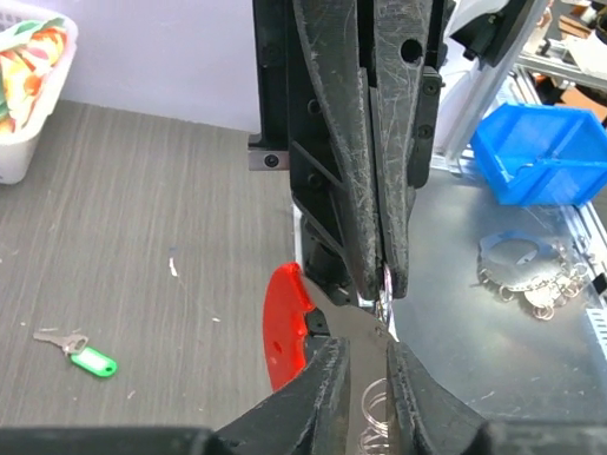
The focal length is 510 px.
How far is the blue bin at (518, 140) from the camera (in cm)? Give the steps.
Real size ~ 17.9 cm
Edges: (551, 106), (551, 204)
Size in pixels = 204 - 106 = 98 px
Distance = focal length * real size / size in pixels = 510 * 17.9 / 98 = 93.2 cm
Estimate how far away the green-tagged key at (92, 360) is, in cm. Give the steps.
Real size ~ 4.0 cm
Edges: (79, 352), (112, 373)
Size in pixels = sqrt((112 - 79)**2 + (373 - 352)**2) = 39 px
Distance = focal length * real size / size in pixels = 510 * 4.0 / 39 = 52.3 cm
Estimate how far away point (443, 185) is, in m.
0.884
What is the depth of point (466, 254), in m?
0.797
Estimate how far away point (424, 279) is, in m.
0.739
